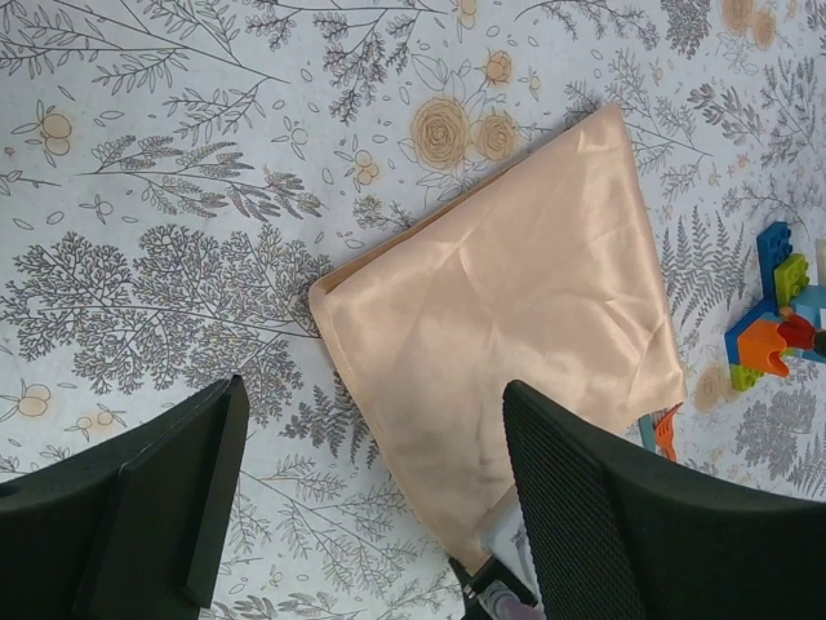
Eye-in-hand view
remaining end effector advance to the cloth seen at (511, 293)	16.1 cm
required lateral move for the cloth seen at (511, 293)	Right
